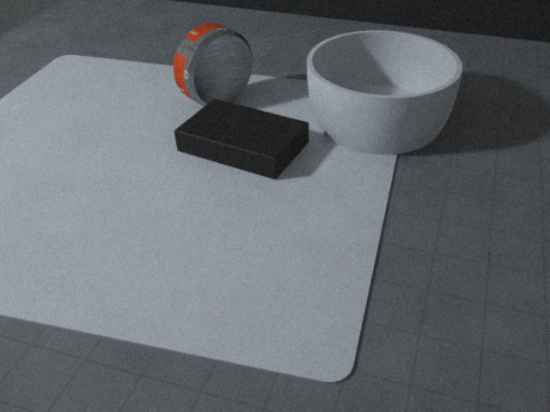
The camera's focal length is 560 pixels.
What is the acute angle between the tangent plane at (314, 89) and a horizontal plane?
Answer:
87°
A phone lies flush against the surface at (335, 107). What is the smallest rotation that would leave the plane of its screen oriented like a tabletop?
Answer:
87°
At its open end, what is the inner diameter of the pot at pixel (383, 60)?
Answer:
14 centimeters
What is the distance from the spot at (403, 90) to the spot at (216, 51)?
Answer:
21 centimeters
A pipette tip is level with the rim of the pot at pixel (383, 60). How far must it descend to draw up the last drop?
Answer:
6 centimeters
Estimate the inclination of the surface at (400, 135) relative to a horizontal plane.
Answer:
79°
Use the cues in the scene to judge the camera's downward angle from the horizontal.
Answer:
39°
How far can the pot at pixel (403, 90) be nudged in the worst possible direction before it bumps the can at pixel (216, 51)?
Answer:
7 centimeters
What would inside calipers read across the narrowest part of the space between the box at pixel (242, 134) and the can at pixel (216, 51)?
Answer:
1 centimeter
